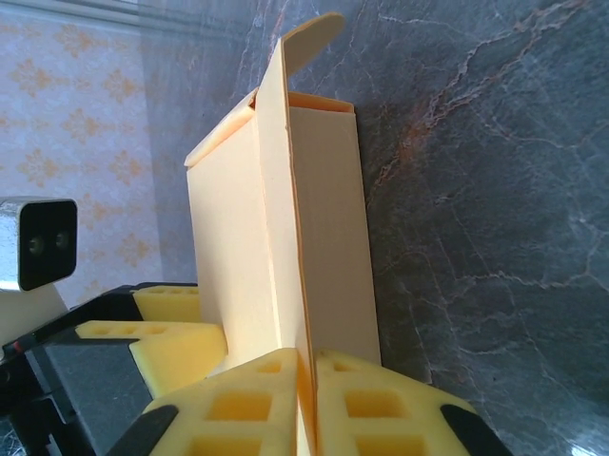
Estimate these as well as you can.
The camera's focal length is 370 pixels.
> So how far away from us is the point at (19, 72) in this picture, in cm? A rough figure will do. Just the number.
57
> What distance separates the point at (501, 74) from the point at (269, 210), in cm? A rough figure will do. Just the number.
7
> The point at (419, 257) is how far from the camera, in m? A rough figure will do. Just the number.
0.12
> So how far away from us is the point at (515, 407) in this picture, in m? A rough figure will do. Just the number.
0.09
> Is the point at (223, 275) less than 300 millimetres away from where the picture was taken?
yes
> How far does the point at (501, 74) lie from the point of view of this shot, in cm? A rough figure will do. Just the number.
9
